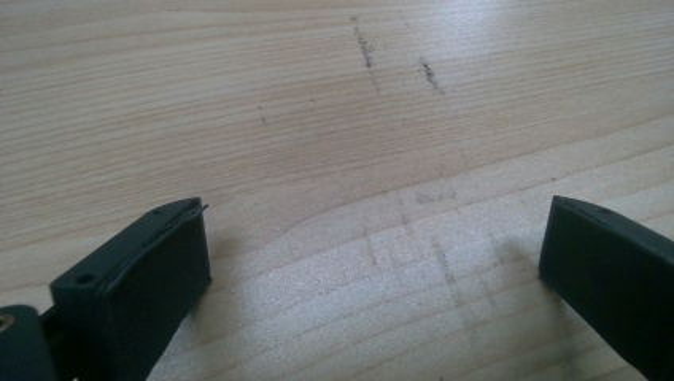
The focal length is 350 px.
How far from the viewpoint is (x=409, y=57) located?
13.5 centimetres

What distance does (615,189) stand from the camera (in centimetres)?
11.0

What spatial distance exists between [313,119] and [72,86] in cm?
9.4

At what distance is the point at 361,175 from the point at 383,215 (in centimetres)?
1.5

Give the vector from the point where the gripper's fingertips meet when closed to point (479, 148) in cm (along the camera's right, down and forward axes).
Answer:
(3.9, -2.2, 0.3)

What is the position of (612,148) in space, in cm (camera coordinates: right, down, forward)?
(9.4, -1.4, 11.7)

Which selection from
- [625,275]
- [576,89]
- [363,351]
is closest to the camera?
[625,275]

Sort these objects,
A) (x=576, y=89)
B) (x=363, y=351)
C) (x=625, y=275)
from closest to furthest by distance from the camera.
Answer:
(x=625, y=275), (x=363, y=351), (x=576, y=89)

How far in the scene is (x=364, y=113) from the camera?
0.12 m

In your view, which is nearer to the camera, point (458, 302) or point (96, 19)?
point (458, 302)

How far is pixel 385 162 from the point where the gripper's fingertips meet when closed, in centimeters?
1.8

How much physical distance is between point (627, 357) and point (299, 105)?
0.11m

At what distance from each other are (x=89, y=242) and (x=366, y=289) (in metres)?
0.08

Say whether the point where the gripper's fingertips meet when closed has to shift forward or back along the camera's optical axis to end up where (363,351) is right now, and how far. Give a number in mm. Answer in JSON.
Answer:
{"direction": "back", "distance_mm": 24}

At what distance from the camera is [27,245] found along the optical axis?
0.337 feet

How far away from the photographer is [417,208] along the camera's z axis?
107 mm

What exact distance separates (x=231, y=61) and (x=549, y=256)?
0.414ft

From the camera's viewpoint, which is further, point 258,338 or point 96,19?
point 96,19

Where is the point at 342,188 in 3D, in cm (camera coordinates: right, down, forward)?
(0.2, -0.1, 11.1)

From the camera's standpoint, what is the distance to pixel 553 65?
133 millimetres

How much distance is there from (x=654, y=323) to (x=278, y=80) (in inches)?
4.85

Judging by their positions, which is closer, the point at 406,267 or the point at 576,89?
the point at 406,267

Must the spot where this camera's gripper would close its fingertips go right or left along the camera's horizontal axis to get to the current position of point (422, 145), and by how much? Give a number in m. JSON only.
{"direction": "right", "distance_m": 0.019}

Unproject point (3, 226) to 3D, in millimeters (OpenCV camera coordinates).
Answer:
(-103, 11, 105)

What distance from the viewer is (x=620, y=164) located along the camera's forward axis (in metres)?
0.11

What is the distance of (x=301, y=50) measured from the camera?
137mm

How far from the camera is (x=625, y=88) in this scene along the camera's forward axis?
128mm
